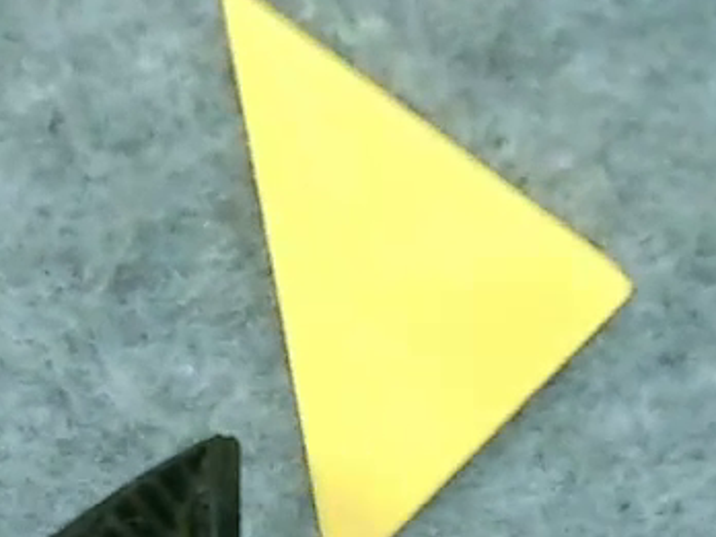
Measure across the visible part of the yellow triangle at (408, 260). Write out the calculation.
Physical size ≈ 4.1 cm
Edges: (276, 285), (570, 231)
Size in pixels = √((570 − 276)² + (285 − 231)²) = 299 px
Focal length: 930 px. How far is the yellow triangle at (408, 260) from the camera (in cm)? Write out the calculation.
Distance from the camera = focal length × physical size / size in pixels = 930 × 4.1 / 299 = 12.8 cm
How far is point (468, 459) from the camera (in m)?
0.141
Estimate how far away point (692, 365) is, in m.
0.140
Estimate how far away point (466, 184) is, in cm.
12.3
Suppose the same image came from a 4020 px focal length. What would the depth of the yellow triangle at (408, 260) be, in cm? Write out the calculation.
Distance from the camera = focal length × physical size / size in pixels = 4020 × 4.1 / 299 = 55.1 cm
